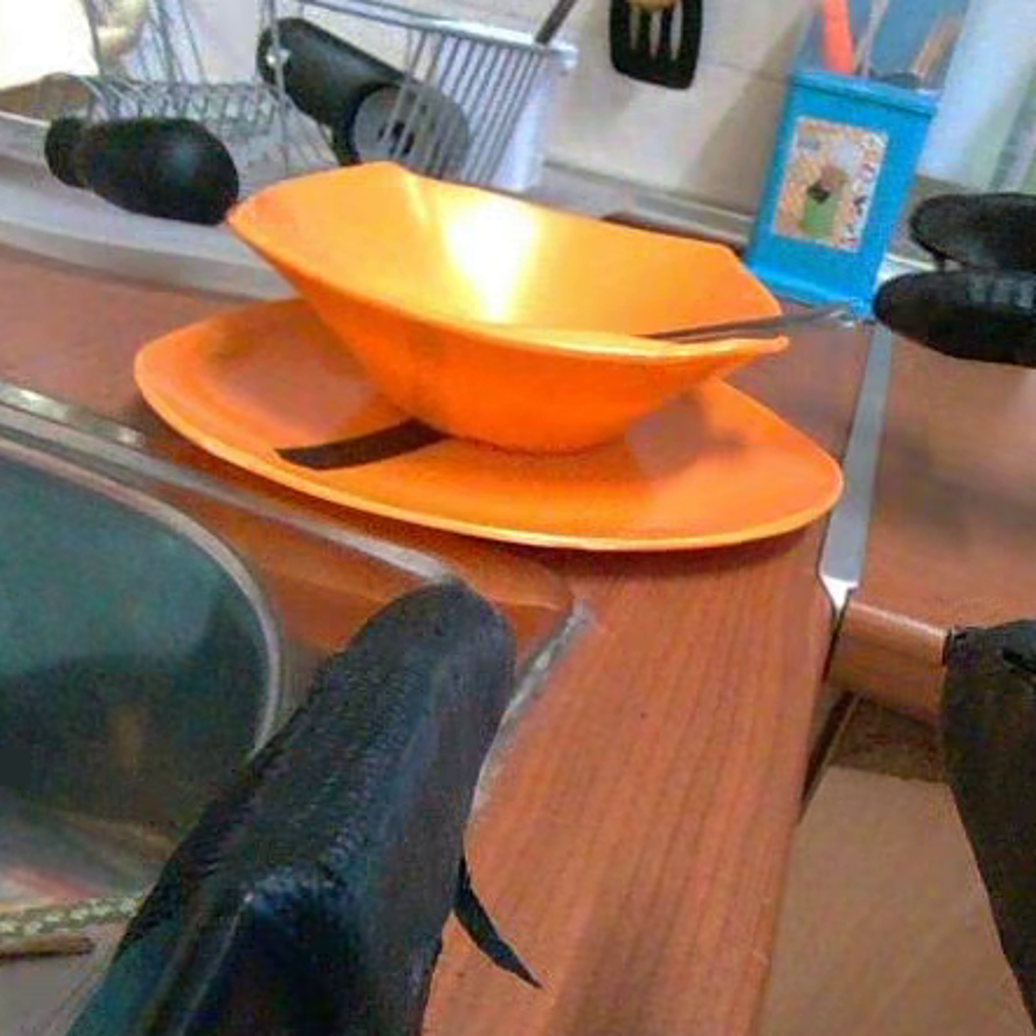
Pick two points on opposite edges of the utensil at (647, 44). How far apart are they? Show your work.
Physical size: about 7.1 cm
Opposite edges: (611, 44), (698, 44)
Size in the image = 698 - 611 = 87 px
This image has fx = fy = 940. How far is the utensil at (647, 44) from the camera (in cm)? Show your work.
Depth = focal length * physical size / size in the image = 940 * 7.1 / 87 = 76.7 cm
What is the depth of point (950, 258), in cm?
37.0
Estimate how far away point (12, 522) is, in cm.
27.1
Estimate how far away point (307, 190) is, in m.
0.338
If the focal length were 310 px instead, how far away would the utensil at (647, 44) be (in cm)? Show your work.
Depth = focal length * physical size / size in the image = 310 * 7.1 / 87 = 25.3 cm
